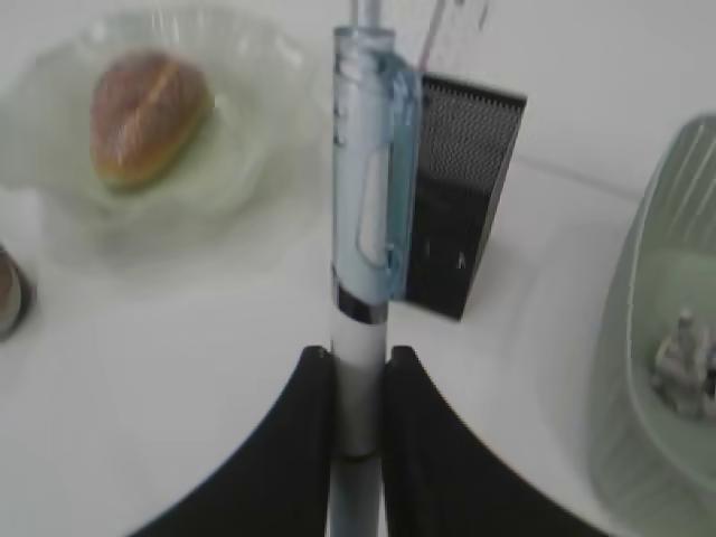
How far from the camera would you say the point at [422, 266] is?
Answer: 30.9 cm
Give the 3D distance separating the point at [231, 54] and the point at [483, 355].
Answer: 31.0 cm
Find the depth of the point at [440, 260].
Answer: 29.8 cm
Q: distance between the point at [422, 266] and the point at [510, 371]?
Answer: 7.9 cm
